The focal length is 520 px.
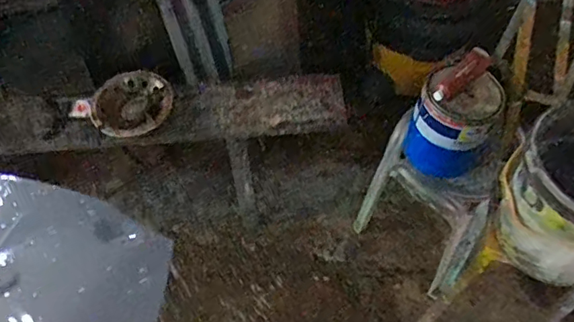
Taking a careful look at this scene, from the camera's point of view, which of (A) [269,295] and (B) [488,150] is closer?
(B) [488,150]

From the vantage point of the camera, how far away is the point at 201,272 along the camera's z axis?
1.589 metres

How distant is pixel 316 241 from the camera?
158.2 cm

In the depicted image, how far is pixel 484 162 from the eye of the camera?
1087 millimetres

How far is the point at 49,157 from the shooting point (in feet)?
4.755

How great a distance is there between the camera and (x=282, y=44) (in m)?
1.547

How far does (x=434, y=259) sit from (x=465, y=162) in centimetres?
51.2

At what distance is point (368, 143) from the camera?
1621 mm

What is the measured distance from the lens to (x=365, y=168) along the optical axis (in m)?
1.628

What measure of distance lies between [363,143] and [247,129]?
0.381m

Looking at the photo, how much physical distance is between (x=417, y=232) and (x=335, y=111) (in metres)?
0.442

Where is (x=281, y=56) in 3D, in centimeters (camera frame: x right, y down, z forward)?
(-1.7, -30.9, 152.6)

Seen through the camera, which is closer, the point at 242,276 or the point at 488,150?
the point at 488,150

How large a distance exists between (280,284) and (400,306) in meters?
0.361

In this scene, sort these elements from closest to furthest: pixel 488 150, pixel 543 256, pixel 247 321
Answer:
pixel 543 256 → pixel 488 150 → pixel 247 321

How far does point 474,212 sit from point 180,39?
42.34 inches

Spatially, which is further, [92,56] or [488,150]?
[92,56]

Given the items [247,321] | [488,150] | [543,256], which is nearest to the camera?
[543,256]

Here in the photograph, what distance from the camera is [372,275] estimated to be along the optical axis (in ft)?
5.152

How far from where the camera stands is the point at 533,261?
0.865 metres

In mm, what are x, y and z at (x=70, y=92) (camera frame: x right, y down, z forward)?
(-639, -202, 1527)

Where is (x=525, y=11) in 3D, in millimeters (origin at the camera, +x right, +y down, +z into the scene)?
(632, -398, 1366)

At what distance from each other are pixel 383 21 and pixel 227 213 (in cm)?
78.4
